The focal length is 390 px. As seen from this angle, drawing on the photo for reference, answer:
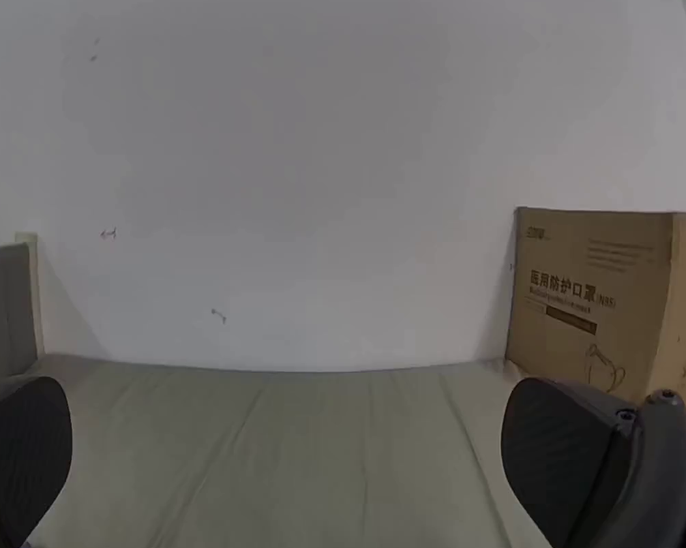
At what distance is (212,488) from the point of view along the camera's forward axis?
58.6 centimetres

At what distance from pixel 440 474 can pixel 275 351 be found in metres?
0.607

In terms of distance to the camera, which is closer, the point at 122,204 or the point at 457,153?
the point at 122,204

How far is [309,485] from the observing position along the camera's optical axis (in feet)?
2.058

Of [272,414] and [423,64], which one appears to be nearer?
[272,414]

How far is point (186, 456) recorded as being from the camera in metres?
0.659

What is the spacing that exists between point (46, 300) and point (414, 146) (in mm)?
1223

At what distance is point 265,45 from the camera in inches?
37.36

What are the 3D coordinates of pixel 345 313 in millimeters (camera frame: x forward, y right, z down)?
(1134, 8, 117)

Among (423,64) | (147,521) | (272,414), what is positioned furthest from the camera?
(423,64)

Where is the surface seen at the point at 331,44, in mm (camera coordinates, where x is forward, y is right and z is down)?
(982, -19, -656)

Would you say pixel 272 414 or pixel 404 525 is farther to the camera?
pixel 272 414

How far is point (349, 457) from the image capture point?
722mm

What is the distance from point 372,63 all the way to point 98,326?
114.1 centimetres

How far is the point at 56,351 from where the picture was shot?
990 millimetres

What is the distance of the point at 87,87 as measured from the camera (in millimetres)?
870

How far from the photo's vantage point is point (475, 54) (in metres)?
1.065

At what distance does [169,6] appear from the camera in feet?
2.848

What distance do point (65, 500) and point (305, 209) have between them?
890 millimetres

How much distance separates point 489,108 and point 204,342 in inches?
44.39

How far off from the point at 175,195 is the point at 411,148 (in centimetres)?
69.2

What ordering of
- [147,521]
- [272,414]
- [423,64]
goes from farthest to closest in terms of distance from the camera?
[423,64], [272,414], [147,521]

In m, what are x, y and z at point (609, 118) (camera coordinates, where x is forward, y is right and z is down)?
(1.206, 1.060, -0.530)
